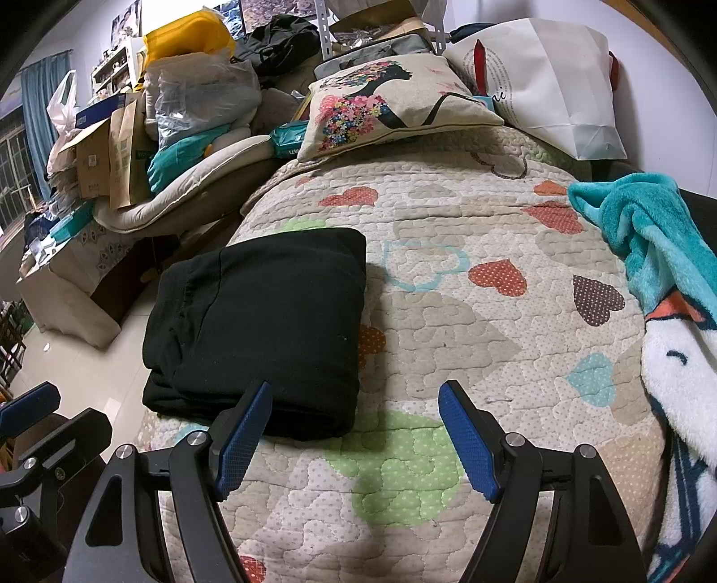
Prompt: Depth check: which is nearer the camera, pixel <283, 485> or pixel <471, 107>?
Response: pixel <283, 485>

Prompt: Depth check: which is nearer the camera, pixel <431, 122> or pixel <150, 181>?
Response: pixel <431, 122>

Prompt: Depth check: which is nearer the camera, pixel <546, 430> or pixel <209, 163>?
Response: pixel <546, 430>

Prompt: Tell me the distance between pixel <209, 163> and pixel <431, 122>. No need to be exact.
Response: about 0.48 m

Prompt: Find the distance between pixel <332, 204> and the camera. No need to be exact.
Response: about 0.41 m

